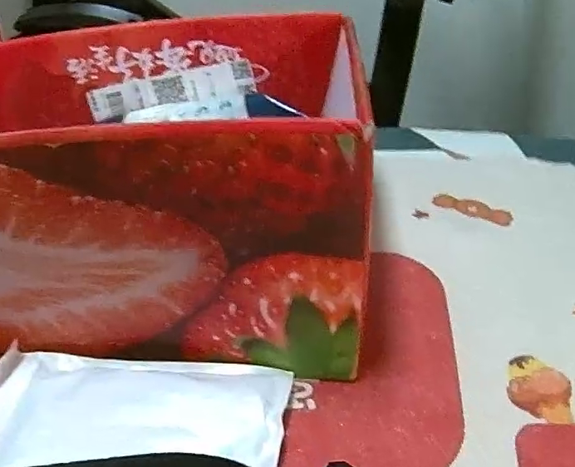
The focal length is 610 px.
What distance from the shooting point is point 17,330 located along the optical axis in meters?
0.30

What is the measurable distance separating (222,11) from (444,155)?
2.716 feet

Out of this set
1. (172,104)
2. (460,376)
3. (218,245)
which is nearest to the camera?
(218,245)

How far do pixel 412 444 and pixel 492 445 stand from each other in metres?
0.04

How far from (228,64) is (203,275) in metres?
0.22

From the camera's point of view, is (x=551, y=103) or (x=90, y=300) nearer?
(x=90, y=300)

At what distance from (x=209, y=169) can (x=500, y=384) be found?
0.17 m

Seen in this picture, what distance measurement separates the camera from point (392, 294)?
1.160 ft

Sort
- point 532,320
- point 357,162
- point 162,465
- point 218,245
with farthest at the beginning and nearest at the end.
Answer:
point 532,320
point 218,245
point 357,162
point 162,465

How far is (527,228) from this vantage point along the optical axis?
0.41 m

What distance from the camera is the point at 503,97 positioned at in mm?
1236

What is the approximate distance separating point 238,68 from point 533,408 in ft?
0.98

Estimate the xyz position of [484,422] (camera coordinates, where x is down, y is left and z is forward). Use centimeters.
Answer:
(8.1, -9.4, 26.8)

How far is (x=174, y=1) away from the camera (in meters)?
1.22

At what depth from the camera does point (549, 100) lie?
1.02 meters

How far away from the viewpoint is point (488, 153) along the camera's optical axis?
1.746 ft

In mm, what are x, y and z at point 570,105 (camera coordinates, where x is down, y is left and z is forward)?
(-205, -451, 887)

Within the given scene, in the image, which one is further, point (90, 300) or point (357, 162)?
point (90, 300)

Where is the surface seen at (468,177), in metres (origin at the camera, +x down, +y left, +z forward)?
(-0.047, -0.147, 0.486)

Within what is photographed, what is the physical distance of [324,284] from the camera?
10.40 inches

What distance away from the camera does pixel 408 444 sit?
0.850 feet

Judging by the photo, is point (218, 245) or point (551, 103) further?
point (551, 103)

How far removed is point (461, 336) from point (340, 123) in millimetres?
149
